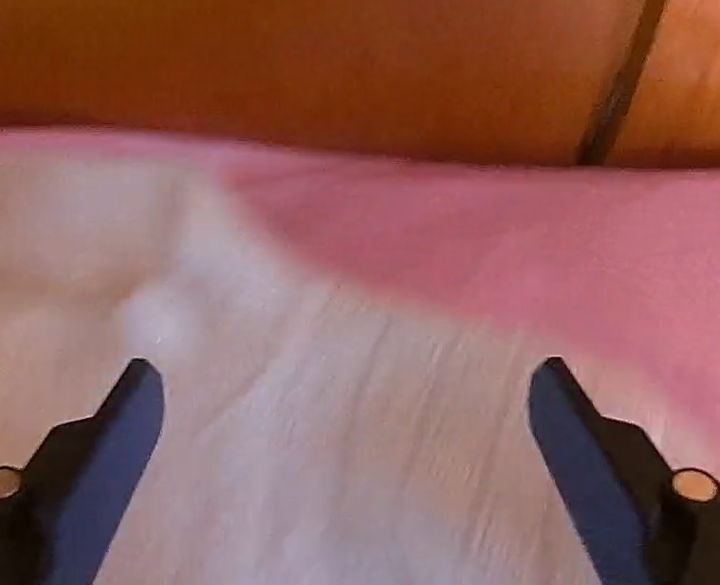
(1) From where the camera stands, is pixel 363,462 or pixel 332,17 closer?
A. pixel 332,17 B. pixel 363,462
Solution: B
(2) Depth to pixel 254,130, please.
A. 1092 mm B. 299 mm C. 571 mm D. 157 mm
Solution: B
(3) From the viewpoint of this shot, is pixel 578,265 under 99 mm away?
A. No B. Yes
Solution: A
